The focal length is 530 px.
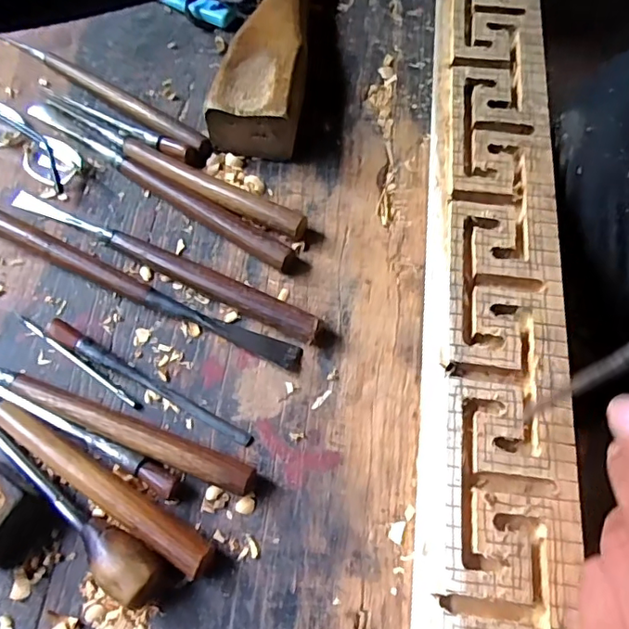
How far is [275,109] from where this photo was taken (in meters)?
0.37

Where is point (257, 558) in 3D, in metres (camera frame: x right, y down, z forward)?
(-0.032, 0.137, 0.296)

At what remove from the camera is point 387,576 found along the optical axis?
292 millimetres

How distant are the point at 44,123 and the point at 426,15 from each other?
34.0 cm

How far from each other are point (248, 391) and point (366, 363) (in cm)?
7.8

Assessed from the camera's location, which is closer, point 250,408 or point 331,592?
point 331,592

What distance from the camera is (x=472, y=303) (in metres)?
0.33

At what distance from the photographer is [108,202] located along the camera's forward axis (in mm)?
397

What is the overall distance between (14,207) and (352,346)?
0.27m

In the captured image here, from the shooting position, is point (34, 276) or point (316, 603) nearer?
point (316, 603)

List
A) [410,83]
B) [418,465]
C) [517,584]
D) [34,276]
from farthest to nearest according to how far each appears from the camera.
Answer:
[410,83], [34,276], [418,465], [517,584]

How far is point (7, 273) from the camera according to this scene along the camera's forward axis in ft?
1.23

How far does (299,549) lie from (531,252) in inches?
9.08

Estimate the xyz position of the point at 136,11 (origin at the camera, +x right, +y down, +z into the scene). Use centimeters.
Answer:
(-15.9, -27.2, 47.5)

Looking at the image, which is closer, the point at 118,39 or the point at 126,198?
the point at 126,198

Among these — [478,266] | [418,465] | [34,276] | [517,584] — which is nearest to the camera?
[517,584]

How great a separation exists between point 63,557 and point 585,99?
53.12 inches

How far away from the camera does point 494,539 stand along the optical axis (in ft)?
0.89

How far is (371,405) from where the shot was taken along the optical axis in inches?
12.93

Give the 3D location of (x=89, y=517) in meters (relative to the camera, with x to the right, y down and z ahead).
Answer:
(-0.129, 0.116, 0.303)

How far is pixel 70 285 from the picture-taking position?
36.8 centimetres

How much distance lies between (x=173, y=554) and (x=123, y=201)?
25.1cm

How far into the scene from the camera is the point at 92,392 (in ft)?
1.11
